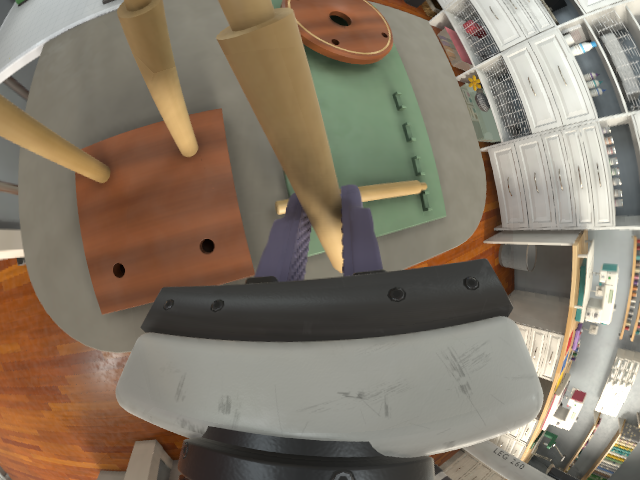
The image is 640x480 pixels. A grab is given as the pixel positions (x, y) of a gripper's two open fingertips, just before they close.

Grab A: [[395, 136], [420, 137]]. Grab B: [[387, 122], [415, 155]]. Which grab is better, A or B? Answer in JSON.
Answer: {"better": "A", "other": "slips"}

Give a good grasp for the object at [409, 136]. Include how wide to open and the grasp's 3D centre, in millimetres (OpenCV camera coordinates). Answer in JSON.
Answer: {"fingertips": [[393, 115], [420, 148]], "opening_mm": 71, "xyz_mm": [144, -177, 361]}

